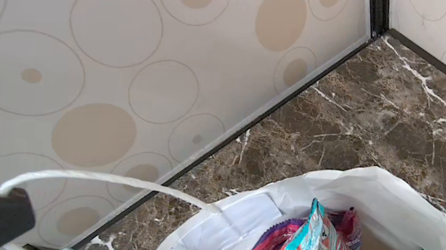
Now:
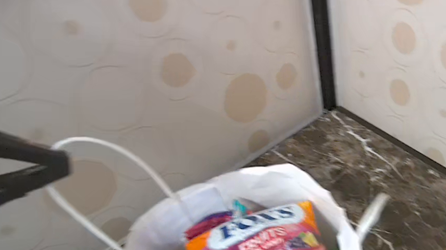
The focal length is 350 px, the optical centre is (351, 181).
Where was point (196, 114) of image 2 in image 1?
[223, 43]
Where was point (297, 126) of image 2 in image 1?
[340, 53]
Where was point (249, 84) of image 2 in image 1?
[285, 2]
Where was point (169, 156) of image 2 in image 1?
[193, 95]
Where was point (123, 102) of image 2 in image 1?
[133, 30]
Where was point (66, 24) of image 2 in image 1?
out of view
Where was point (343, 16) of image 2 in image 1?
out of view
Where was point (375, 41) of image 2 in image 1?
out of view
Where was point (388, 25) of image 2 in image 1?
out of view
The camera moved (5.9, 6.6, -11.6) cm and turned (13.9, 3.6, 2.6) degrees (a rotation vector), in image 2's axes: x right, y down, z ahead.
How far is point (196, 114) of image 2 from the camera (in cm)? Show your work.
Match in image 1: (223, 43)
Lens distortion: small, but non-square pixels can throw off triangulation
Depth ≈ 69.6 cm
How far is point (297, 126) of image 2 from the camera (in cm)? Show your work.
Match in image 1: (340, 53)
Lens distortion: small, but non-square pixels can throw off triangulation
Depth ≈ 91.8 cm
